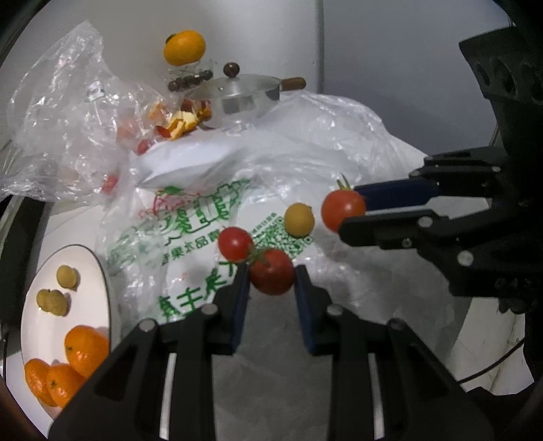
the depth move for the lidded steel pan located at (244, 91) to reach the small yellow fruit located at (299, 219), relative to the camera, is closer
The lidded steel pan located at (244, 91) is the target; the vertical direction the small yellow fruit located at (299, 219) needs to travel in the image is up.
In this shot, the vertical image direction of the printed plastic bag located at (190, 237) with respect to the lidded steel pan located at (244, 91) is down.
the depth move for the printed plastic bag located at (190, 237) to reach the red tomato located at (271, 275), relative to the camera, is closer
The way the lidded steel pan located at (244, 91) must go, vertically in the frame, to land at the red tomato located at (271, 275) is down.
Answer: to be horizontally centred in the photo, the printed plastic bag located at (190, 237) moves right.
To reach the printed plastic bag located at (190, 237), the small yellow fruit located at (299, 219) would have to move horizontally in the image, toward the left.
